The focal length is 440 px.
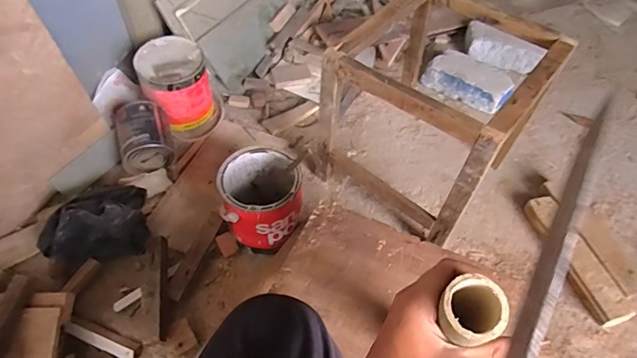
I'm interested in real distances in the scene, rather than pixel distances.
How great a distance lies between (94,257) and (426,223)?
2.083 feet

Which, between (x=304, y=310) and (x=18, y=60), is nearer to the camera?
(x=304, y=310)

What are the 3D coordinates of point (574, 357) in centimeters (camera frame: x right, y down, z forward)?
(44.1, 30.7, 76.5)

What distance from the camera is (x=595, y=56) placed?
4.197 feet

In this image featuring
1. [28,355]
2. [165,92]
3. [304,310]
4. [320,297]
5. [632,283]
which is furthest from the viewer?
[165,92]

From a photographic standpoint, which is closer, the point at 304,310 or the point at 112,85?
the point at 304,310

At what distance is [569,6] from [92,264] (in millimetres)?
1529

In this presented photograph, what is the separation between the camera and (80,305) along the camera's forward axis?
808 mm

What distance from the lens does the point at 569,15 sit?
1.385 meters

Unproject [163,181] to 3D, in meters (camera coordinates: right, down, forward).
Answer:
(-0.341, 0.005, 0.973)

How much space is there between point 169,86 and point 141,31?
220mm

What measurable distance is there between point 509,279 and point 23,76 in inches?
35.92

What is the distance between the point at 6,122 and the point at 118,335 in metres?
0.452

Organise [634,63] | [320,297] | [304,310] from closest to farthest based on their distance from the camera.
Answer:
1. [304,310]
2. [320,297]
3. [634,63]

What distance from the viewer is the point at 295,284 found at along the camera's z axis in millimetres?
610

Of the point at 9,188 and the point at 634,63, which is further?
the point at 634,63

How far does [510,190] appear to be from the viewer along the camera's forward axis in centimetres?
97.9

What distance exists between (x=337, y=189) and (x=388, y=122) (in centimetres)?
24.5

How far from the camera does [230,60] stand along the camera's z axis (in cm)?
112.9

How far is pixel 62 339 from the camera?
762mm

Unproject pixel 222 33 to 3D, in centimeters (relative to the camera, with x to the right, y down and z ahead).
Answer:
(-24.3, -36.7, 112.3)

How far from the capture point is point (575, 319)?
2.660 ft

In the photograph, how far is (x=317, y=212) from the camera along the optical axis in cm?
68.1
